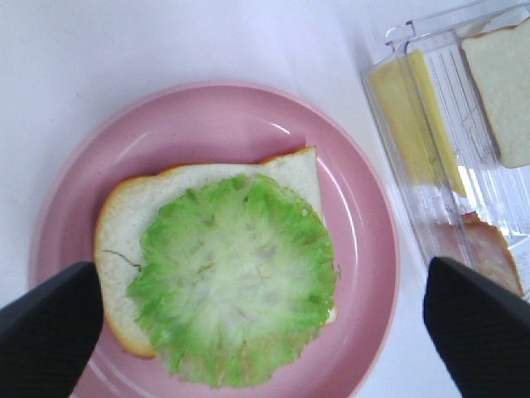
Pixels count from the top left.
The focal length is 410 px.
### Where do I need to move, side to side and up and down, to be pointing at the plate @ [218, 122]?
Left 25 mm; up 19 mm.

### Does the TCP fall short of the plate after 93 mm along its heading? Yes or no?
Yes.

